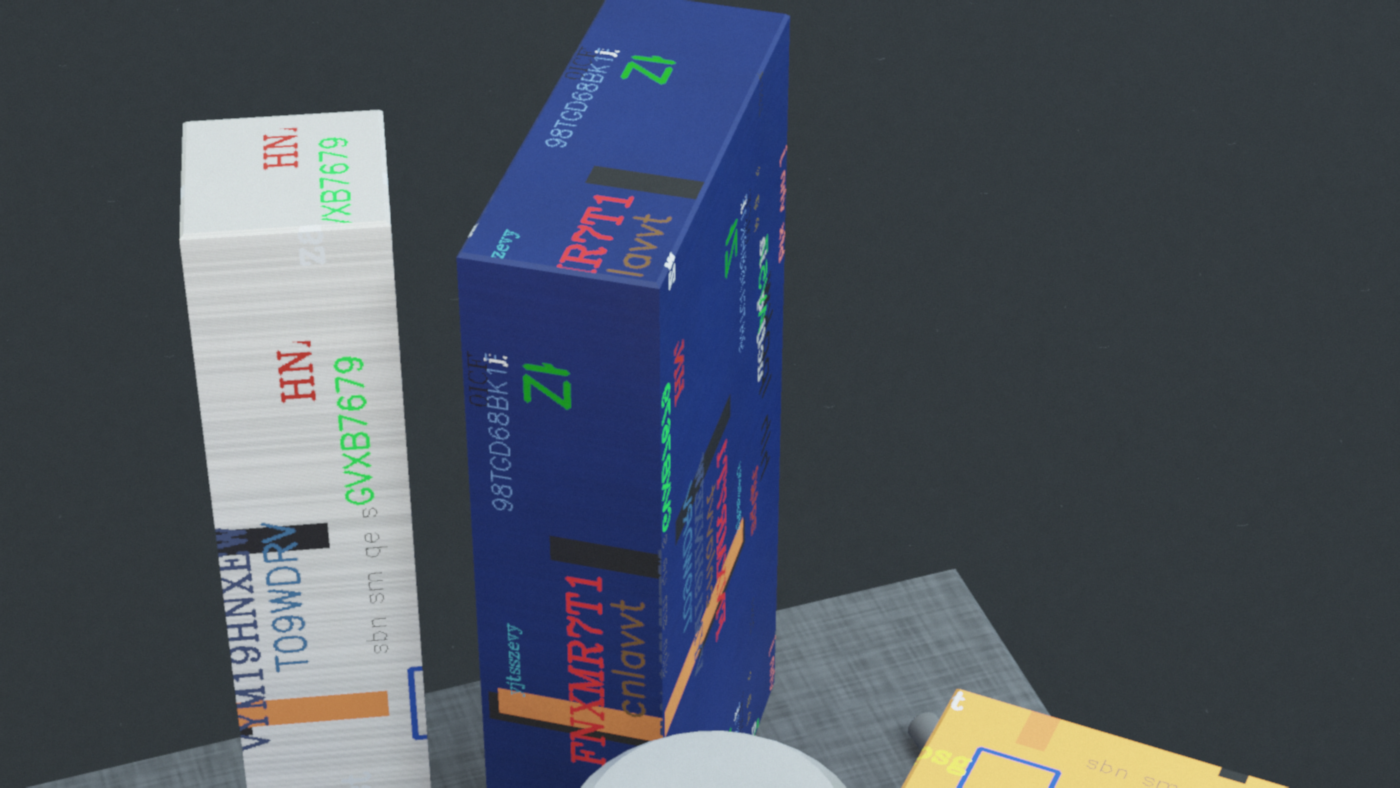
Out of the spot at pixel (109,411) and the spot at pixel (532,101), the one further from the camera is the spot at pixel (532,101).
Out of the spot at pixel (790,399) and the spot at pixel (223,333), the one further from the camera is the spot at pixel (790,399).
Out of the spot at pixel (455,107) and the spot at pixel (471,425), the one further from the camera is the spot at pixel (455,107).
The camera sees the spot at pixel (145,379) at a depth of 8 feet.
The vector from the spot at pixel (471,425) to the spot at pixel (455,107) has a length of 7 feet.
